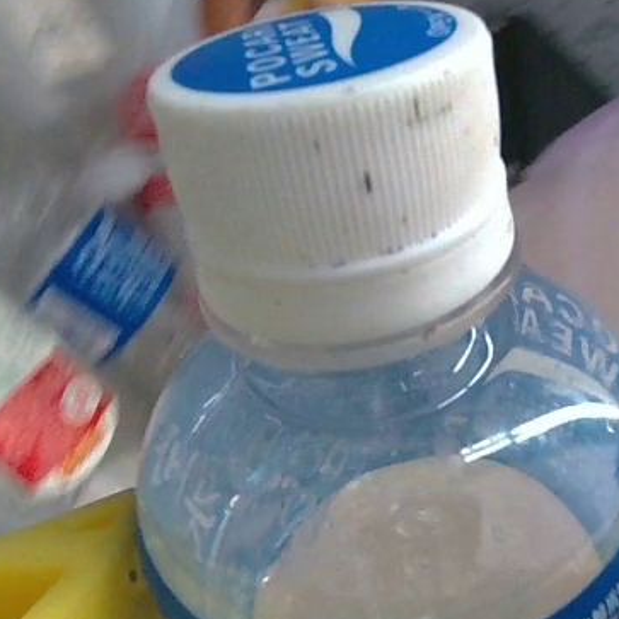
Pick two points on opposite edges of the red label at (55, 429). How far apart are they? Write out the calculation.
Actual size ≈ 3.4 cm
Edge pixels: (14, 392), (86, 457)
Apparent size = sqrt((86 - 14)^2 + (457 - 392)^2) = 97 px
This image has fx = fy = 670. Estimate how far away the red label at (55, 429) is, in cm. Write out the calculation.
Distance = focal length * actual size / apparent size = 670 * 3.4 / 97 = 23.5 cm
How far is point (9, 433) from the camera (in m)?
0.224
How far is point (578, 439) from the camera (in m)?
0.063
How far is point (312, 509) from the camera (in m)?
0.058
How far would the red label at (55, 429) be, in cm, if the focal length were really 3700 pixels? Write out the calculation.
Distance = focal length * actual size / apparent size = 3700 * 3.4 / 97 = 129.7 cm
